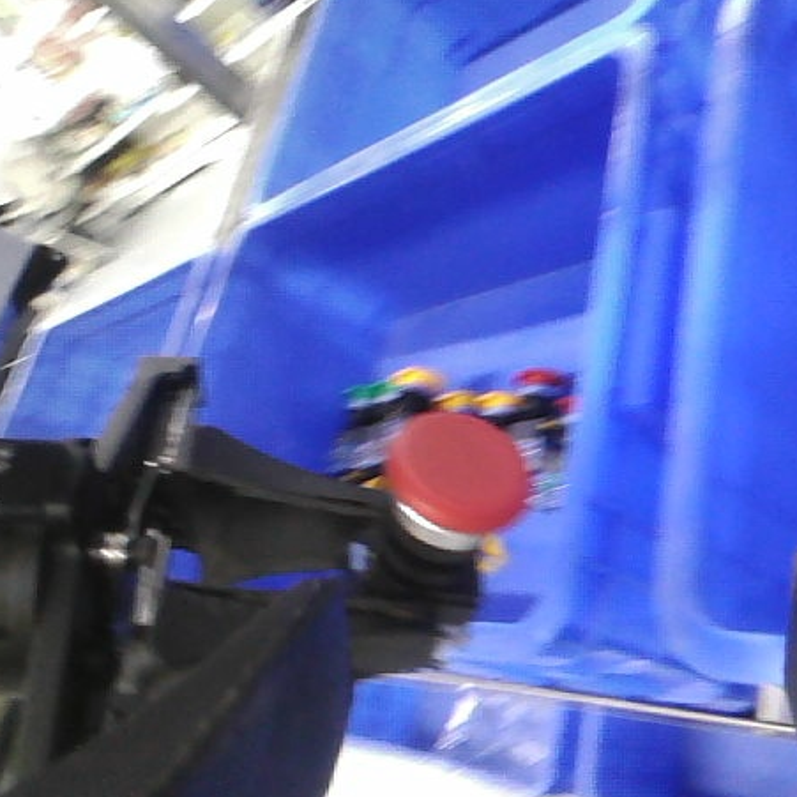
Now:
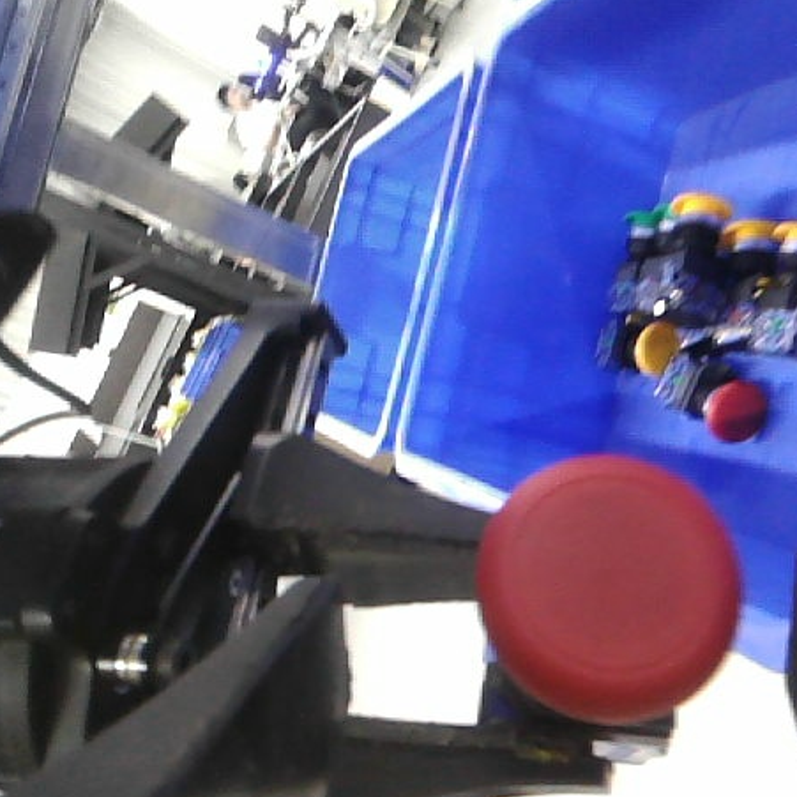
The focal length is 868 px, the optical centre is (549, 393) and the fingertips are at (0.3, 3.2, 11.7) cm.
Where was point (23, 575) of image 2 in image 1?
[38, 483]
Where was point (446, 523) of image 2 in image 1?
[317, 493]
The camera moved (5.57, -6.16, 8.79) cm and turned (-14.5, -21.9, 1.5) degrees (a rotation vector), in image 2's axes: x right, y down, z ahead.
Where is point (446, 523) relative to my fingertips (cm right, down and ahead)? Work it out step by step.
In image 1: (317, 493)
Lens distortion: small
With the camera's turn undone = (317, 493) rotated by (14.5, 21.9, -1.5) degrees = (656, 271)
Parallax in y = 271 - 523 = -252 px
Pixels from centre = 271 - 393 = -122 px
Depth = (focal length * move down - pixels from centre * move ahead) / parallax = (868 * (-6.16) - (-122) * 8.79) / (-252) = (-5346.88 - (-1072.38)) / (-252) = -4274.5 / (-252) = 17.0 cm
Right of the camera = (x - centre x) * depth / focal length = (446 - 549) * 17.0 / 868 = -2.0 cm
Down from the camera = (y - centre y) * depth / focal length = (523 - 393) * 17.0 / 868 = 2.5 cm
From the fingertips = (right, down, depth) - fingertips = (-2.0, 2.5, 17.0) - (0.3, 3.2, 11.7) = (-2.3, -0.7, 5.3) cm
Between the fingers? no
